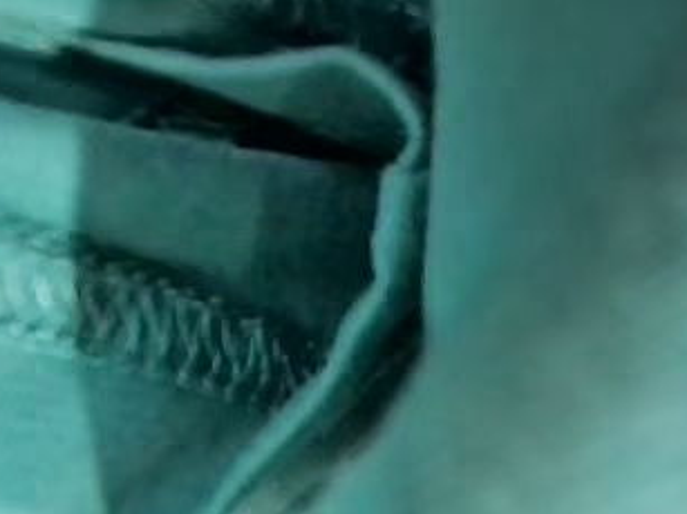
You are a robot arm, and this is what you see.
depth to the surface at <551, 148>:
4.7 centimetres
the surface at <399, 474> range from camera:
5.4 centimetres
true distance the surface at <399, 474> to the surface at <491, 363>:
1.1 centimetres
